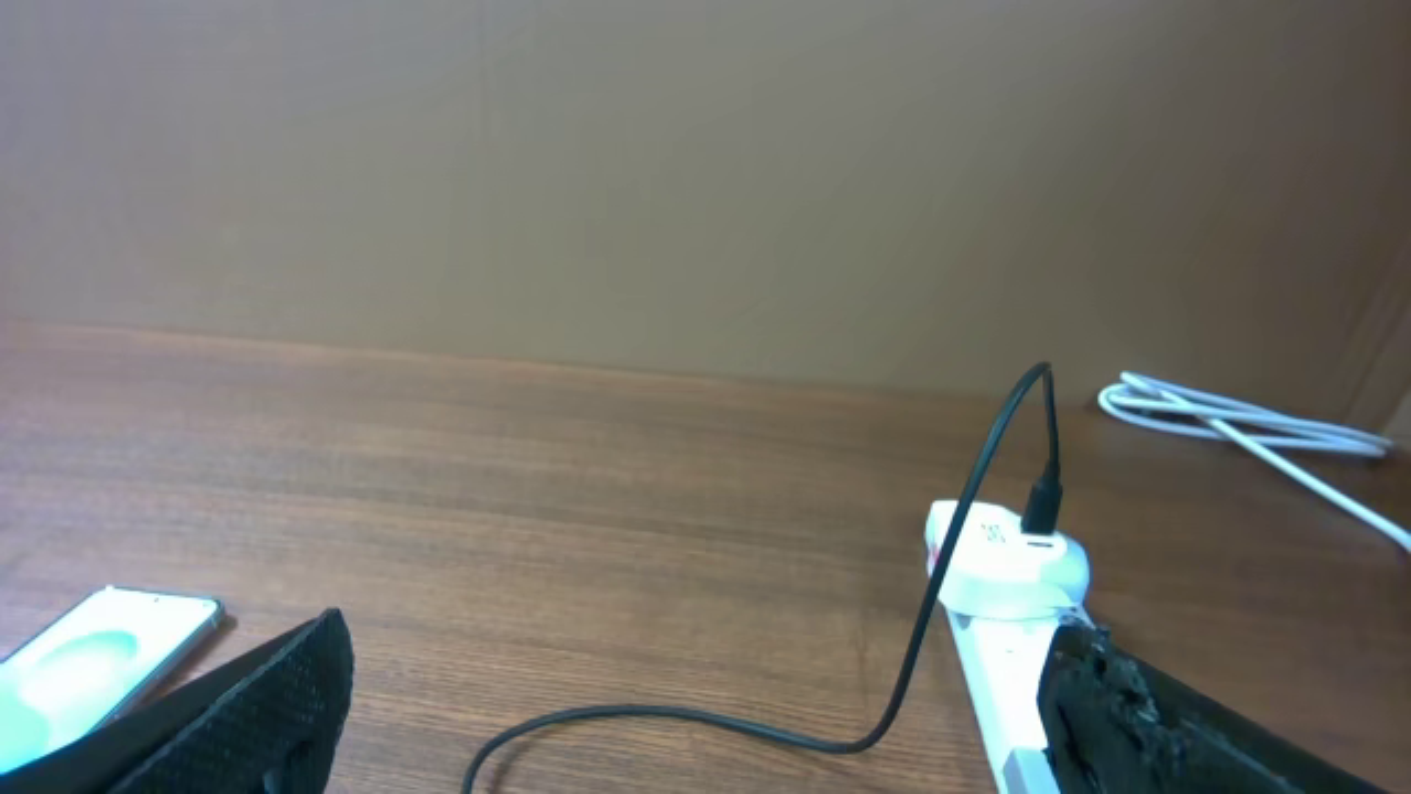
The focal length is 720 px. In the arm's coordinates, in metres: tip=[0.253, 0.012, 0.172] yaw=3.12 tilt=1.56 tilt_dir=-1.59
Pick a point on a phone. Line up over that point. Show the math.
Phone: at (80, 673)
Spot straight below the gripper: below the picture
Error right in the picture ≈ -0.255 m
Error up in the picture ≈ 0.150 m
Picture right, in the arm's axes = (cos(yaw), sin(yaw)) = (cos(3.12), sin(3.12)) = (-1.000, 0.022)
Picture up, in the arm's axes = (-sin(yaw), cos(yaw)) = (-0.022, -1.000)
Move = error right × picture right + error up × picture up = -0.255 × (-1.000, 0.022) + 0.150 × (-0.022, -1.000) = (0.252, -0.156) m
Goal = tip + move = (0.253, 0.012) + (0.252, -0.156) = (0.505, -0.144) m
Distance to move = √(0.252² + (-0.156)²) = 0.296 m
Lined up before moving (within 0.02 m)? 0.296 ≥ 0.02, so no
